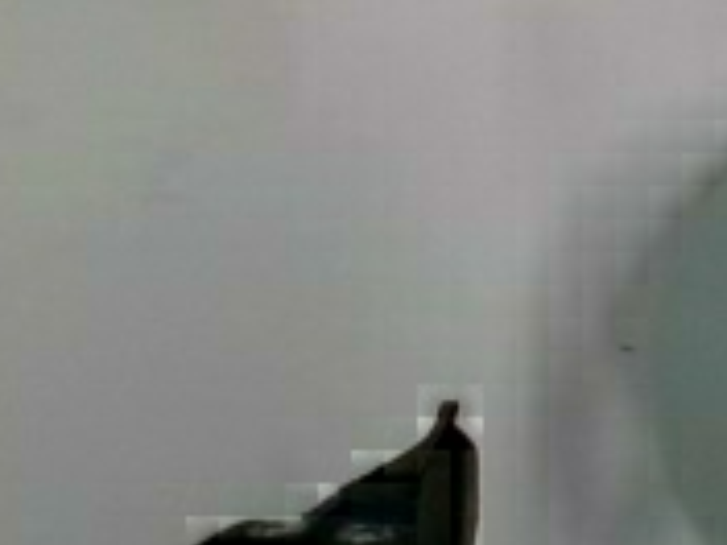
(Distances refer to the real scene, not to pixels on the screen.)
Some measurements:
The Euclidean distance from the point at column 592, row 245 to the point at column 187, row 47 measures 8.1 centimetres.
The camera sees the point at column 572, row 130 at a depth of 22.5 centimetres.
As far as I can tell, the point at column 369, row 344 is 23.3 centimetres from the camera.
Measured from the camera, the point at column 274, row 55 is 23.2 centimetres away.
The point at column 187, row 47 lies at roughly 23.4 centimetres from the camera.
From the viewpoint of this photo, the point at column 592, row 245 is 22.6 centimetres away.
